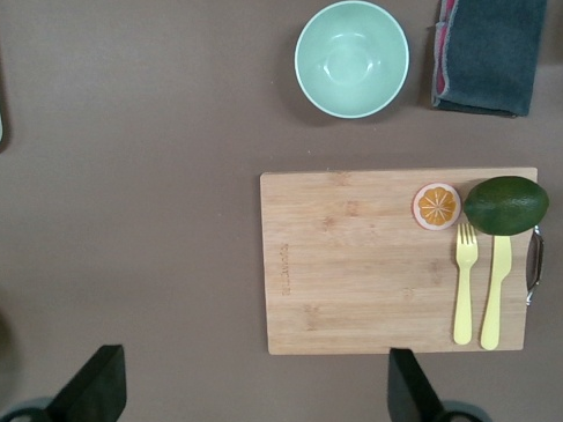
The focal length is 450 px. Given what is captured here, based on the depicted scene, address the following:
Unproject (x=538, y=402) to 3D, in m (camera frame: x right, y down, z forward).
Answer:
(0.347, 0.259, 0.601)

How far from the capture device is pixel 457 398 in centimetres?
60.6

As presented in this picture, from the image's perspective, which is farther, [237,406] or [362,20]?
[237,406]

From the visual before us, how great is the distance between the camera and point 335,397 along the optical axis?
0.616 meters

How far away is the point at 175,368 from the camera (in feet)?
2.031

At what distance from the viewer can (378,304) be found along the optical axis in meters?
0.573

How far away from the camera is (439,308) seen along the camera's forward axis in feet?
1.871

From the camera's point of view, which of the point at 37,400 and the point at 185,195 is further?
the point at 37,400

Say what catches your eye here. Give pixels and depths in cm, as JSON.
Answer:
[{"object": "board", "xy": [357, 263], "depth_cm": 56.0}]

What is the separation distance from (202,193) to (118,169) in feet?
0.362

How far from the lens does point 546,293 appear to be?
56.7 cm

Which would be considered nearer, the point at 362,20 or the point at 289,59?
the point at 362,20

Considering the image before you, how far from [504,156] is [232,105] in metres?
0.335

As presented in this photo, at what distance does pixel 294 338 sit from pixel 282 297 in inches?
2.31

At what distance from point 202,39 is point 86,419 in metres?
0.478

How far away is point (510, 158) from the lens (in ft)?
1.749

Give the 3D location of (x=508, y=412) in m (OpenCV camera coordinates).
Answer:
(0.308, 0.274, 0.606)

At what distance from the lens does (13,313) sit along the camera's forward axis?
616mm
